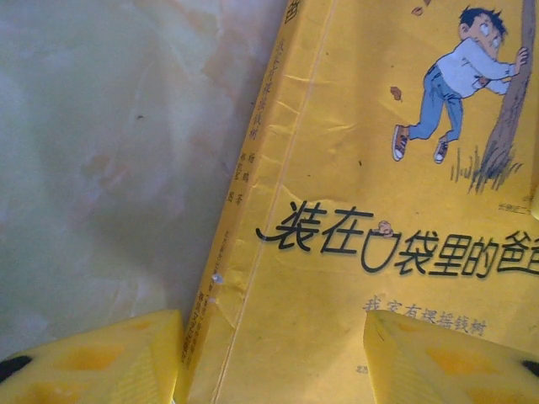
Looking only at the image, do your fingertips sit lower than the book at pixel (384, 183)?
Yes.

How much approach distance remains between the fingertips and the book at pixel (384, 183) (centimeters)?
2.3 cm.

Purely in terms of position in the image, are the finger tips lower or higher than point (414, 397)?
Higher.

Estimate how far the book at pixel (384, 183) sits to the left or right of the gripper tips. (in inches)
Right by 1.3 in.

